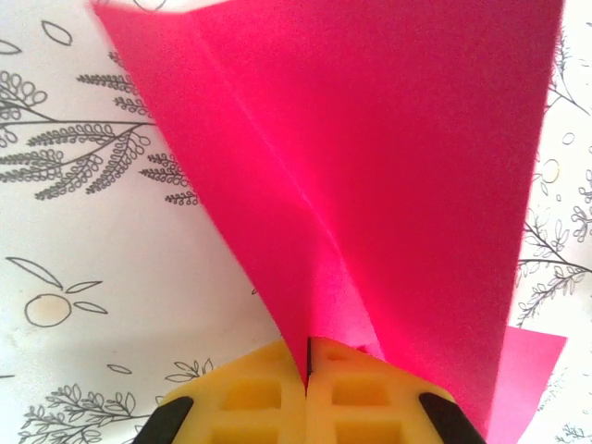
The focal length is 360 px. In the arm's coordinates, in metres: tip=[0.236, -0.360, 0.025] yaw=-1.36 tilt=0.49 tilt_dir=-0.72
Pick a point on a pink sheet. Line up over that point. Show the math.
Pink sheet: at (352, 139)
Spot straight below the gripper: (292, 338)
Offset right in the picture ≈ 0.013 m
Offset up in the picture ≈ 0.055 m
Picture right, in the arm's axes = (cos(yaw), sin(yaw)) = (cos(-1.36), sin(-1.36)) = (0.209, -0.978)
Picture up, in the arm's axes = (-sin(yaw), cos(yaw)) = (0.978, 0.209)
Move = offset right × picture right + offset up × picture up = 0.013 × (0.209, -0.978) + 0.055 × (0.978, 0.209) = (0.057, -0.001) m
Goal = tip + move = (0.236, -0.360) + (0.057, -0.001) = (0.293, -0.361) m
Distance to move = √(0.057² + (-0.001)²) = 0.057 m
Lined up before moving (within 0.02 m)? 0.057 ≥ 0.02, so no
